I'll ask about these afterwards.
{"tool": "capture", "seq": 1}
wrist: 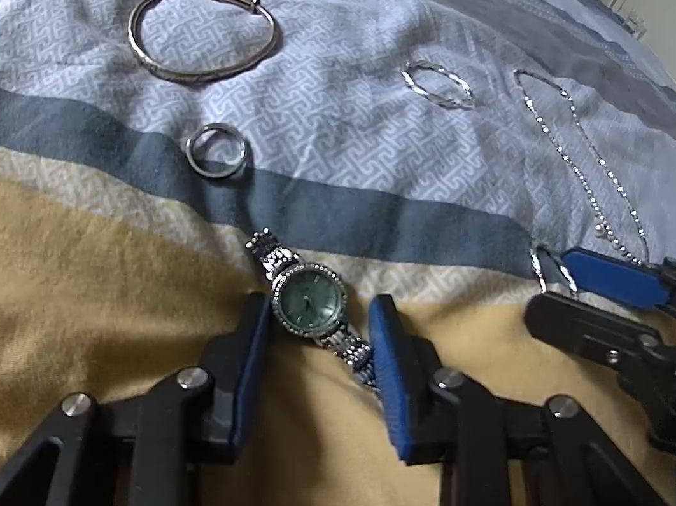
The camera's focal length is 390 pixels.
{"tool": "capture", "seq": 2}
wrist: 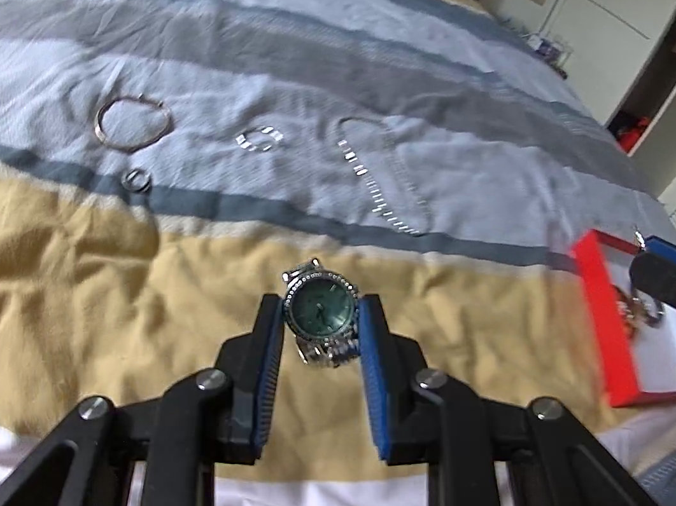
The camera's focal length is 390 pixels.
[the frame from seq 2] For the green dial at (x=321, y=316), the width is 0.021 meters.
